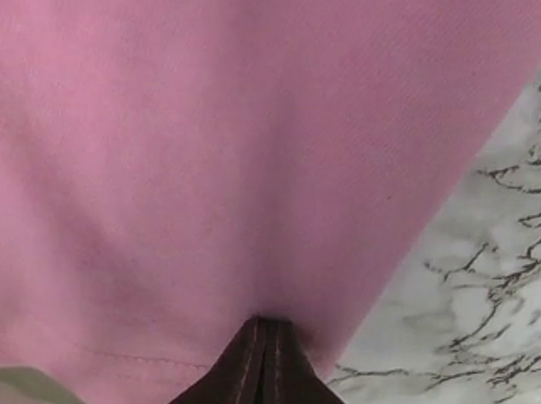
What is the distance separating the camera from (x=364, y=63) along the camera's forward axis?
0.100m

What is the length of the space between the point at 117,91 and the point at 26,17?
17 millimetres

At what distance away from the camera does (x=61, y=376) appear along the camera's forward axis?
16.2 centimetres

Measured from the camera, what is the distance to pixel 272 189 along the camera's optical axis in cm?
11.6

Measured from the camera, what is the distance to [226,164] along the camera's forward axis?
0.377 feet

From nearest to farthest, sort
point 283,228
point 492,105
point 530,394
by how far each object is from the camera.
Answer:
point 492,105
point 283,228
point 530,394

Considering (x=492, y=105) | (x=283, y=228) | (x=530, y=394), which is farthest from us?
(x=530, y=394)

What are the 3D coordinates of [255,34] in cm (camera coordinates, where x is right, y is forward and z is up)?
(-0.2, 10.0, 2.5)

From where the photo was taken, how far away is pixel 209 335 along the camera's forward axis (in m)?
0.144

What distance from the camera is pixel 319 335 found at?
0.141 m

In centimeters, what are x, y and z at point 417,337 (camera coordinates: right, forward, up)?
(3.2, 14.1, -3.0)

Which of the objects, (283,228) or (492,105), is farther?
(283,228)

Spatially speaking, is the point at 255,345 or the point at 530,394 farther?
the point at 530,394

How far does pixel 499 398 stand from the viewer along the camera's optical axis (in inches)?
5.91

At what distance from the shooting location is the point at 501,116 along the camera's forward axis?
101 mm

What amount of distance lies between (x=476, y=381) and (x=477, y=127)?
0.231 ft

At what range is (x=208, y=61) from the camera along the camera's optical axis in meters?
0.104

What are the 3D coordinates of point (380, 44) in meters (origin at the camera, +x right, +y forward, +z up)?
(0.016, 0.097, 0.023)

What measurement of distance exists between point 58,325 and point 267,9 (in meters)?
0.092

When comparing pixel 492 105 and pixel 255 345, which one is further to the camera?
pixel 255 345

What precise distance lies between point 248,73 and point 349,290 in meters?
0.050

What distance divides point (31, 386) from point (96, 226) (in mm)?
75

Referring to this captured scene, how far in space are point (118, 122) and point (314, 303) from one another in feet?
0.172
